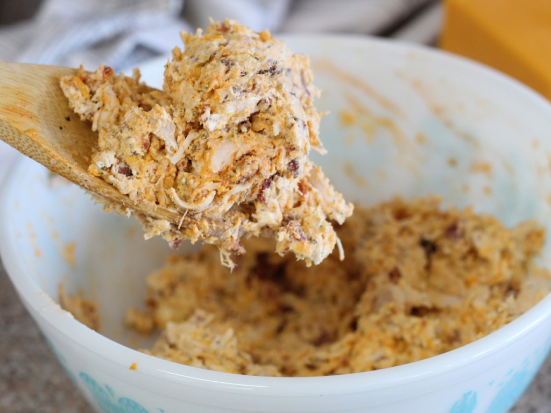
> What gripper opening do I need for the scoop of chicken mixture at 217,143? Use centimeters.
approx. 6.7 centimeters
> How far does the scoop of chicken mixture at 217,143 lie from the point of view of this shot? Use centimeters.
approx. 26.3 centimeters
